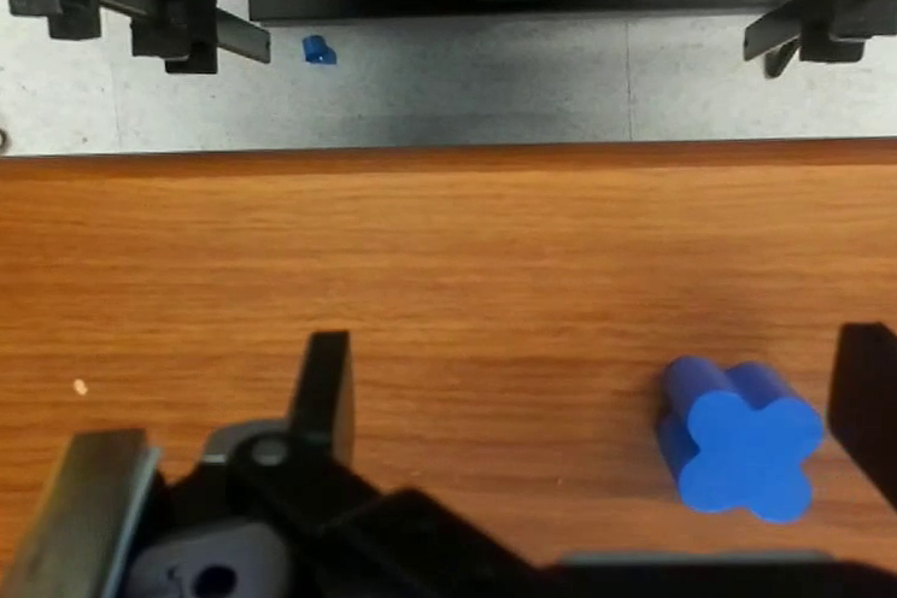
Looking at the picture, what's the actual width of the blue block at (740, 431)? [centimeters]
approx. 4.9 cm

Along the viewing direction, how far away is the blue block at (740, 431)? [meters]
approx. 0.250 m

